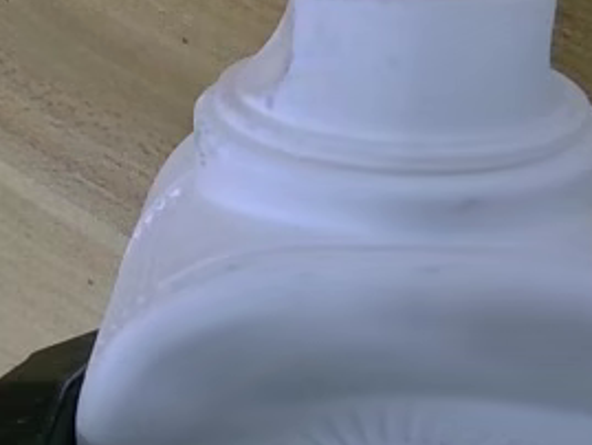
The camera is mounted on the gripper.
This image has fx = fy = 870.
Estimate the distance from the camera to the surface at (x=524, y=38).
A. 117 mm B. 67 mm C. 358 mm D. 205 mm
B
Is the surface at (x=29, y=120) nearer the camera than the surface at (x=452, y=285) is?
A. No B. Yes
A
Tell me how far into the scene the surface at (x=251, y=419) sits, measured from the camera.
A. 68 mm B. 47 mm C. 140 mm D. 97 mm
A
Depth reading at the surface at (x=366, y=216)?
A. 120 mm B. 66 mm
B
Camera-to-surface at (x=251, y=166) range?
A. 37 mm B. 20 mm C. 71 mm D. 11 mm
C
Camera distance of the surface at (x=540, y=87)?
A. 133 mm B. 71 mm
B
